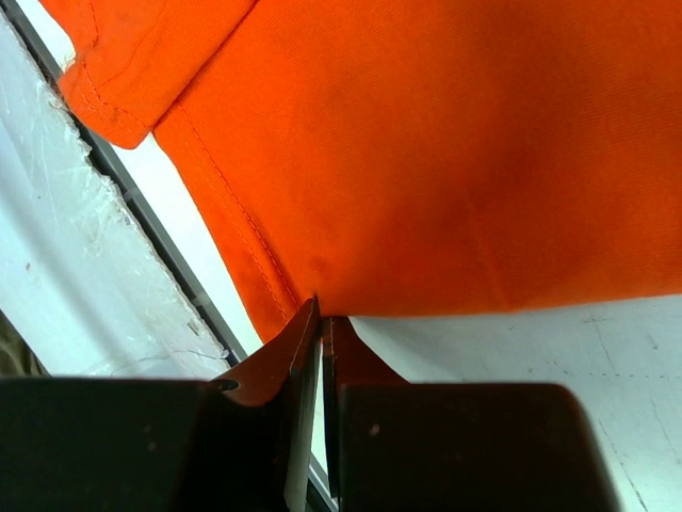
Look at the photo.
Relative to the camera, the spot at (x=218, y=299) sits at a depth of 20.8 cm.
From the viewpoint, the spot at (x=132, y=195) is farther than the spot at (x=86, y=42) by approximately 6.7 cm.
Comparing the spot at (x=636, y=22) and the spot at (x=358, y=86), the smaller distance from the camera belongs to the spot at (x=636, y=22).
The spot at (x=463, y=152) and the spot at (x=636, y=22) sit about 3.7 cm from each other.
